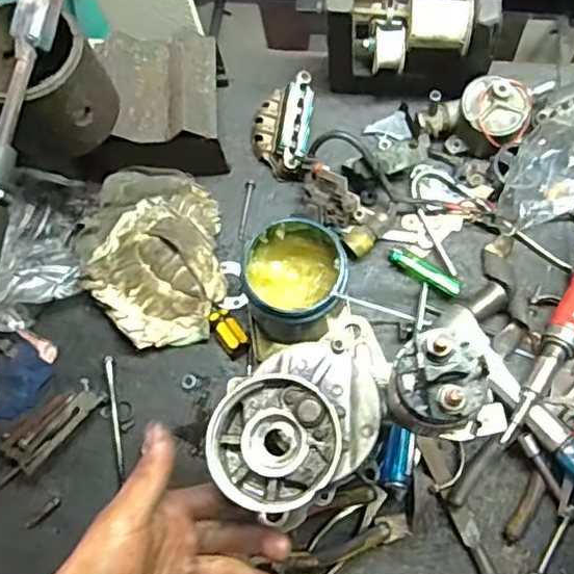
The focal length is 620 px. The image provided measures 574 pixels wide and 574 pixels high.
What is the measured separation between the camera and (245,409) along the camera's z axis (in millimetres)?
398

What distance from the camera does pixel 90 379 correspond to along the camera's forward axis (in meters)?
0.628

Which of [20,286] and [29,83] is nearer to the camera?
[29,83]

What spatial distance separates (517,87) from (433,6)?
122 mm

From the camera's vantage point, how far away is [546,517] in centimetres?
52.3

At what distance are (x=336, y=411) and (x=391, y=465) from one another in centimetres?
17.3

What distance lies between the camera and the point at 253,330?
0.610 metres

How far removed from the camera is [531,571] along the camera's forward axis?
51.0 centimetres

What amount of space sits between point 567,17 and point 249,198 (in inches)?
32.10

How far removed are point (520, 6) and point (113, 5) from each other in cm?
72.2

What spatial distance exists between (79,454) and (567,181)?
54.8cm

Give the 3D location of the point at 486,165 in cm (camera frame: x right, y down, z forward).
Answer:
(21.5, -12.9, 63.2)

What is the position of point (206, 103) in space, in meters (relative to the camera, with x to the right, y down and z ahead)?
(-0.072, -0.177, 0.607)

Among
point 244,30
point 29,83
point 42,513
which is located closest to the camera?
point 29,83

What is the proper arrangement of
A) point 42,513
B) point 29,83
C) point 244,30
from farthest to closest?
point 244,30
point 42,513
point 29,83

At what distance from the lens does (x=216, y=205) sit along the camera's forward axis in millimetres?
647

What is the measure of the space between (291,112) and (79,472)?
40.9cm

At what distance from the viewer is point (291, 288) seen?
57.1 centimetres

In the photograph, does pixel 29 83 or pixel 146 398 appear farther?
pixel 146 398

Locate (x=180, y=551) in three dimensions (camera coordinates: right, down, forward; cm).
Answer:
(-6.6, 17.4, 42.0)

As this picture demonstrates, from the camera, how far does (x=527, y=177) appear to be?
1.876 feet

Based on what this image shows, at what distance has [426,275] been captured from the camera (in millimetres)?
595
